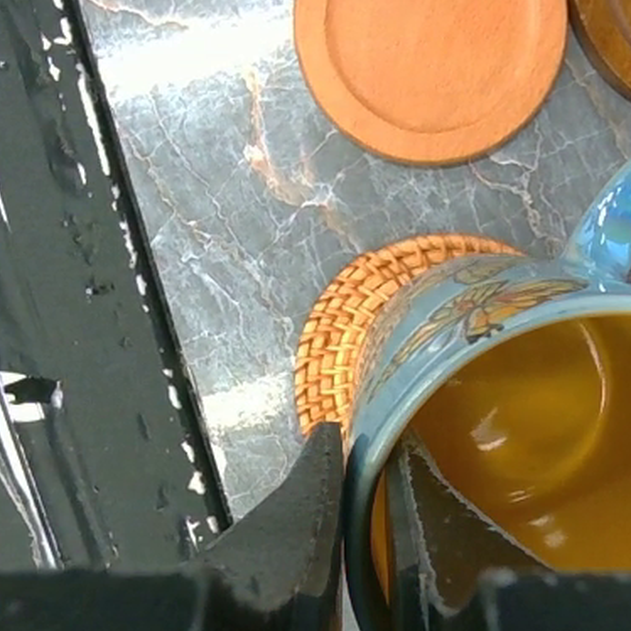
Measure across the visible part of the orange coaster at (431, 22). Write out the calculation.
Physical span ≈ 8.7 cm
Opposite edges: (299, 55), (562, 55)
Span in the image = 562 - 299 = 263 px
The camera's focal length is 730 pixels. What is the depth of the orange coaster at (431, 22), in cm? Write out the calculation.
Distance = focal length * physical span / span in the image = 730 * 8.7 / 263 = 24.1 cm
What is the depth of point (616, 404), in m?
0.171
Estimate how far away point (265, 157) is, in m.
0.249
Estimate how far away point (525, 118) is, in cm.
24.4
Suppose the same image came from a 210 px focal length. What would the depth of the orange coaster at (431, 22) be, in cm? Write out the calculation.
Distance = focal length * physical span / span in the image = 210 * 8.7 / 263 = 6.9 cm
